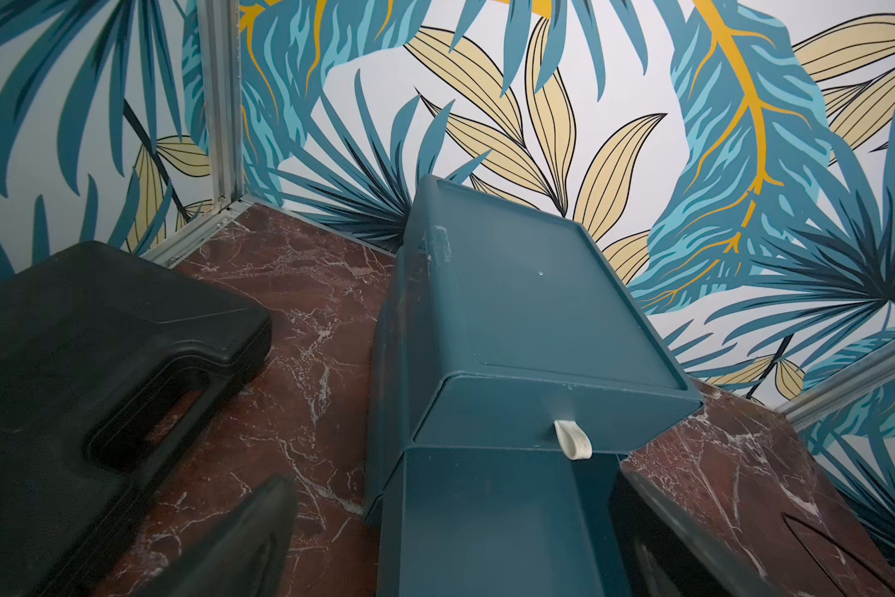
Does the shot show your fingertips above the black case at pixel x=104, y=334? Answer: No.
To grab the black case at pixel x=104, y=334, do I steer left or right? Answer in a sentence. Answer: To center on the black case at pixel x=104, y=334, the arm must translate left.
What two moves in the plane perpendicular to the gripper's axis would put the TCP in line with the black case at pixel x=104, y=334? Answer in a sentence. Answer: In the gripper's own frame, pointing the fingers straight at the black case at pixel x=104, y=334 calls for a shift of 11.0 in to the left and 2.2 in down.
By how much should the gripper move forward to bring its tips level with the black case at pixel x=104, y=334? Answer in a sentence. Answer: The forward offset of the black case at pixel x=104, y=334 from the gripper's fingertips along the gripper's axis is 6.4 in.
